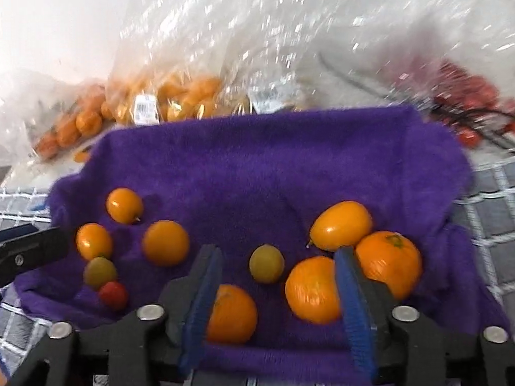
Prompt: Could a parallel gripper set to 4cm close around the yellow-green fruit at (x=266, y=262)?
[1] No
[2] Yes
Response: [2] Yes

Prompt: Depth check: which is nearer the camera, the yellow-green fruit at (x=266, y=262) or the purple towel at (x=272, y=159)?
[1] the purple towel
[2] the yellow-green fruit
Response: [2] the yellow-green fruit

